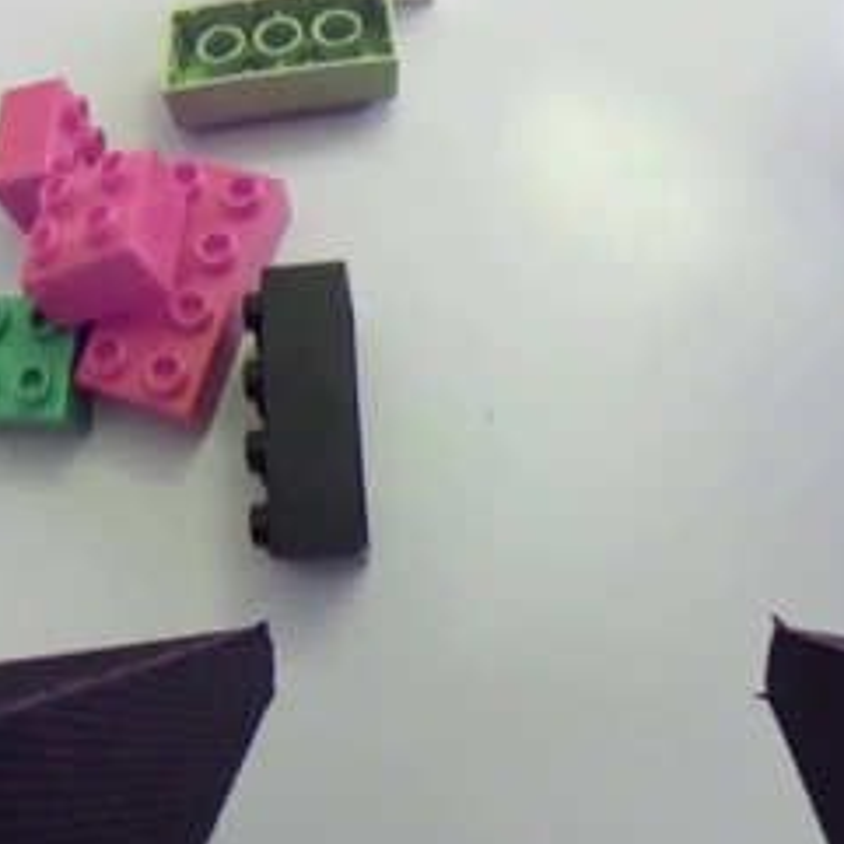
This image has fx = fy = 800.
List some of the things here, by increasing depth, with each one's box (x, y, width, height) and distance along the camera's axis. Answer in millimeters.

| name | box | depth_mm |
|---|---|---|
| pink toy brick | [21, 151, 165, 175] | 145 |
| black toy brick | [242, 263, 126, 297] | 159 |
| pink toy brick | [74, 161, 217, 266] | 167 |

